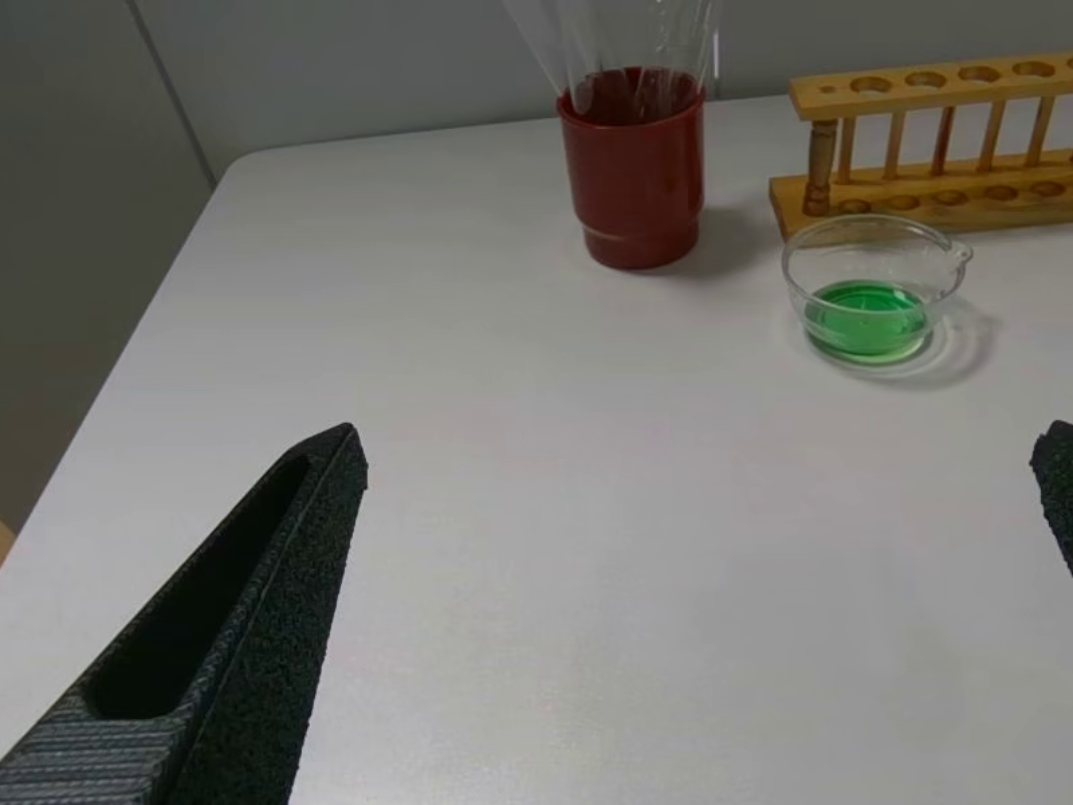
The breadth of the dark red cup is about 7.3 centimeters.
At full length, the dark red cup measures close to 10.7 centimeters.
